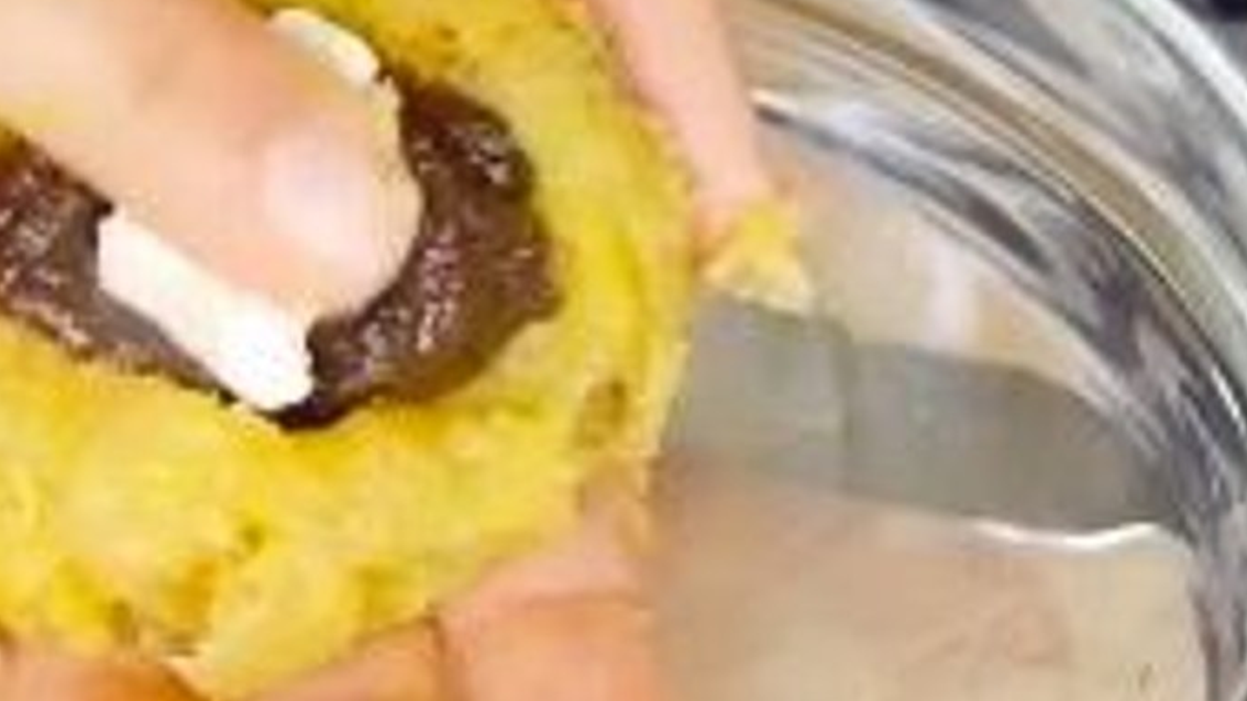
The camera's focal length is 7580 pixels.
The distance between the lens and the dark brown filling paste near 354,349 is 66.9 cm.
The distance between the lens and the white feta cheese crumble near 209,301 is 66.5 cm.
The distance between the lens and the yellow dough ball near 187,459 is 66.9 cm.
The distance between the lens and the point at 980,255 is 77.4 cm.
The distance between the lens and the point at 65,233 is 67.3 cm.
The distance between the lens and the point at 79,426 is 67.3 cm.
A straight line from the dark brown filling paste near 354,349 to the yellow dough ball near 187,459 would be 1.7 cm long.
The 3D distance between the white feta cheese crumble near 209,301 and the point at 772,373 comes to 12.0 cm.
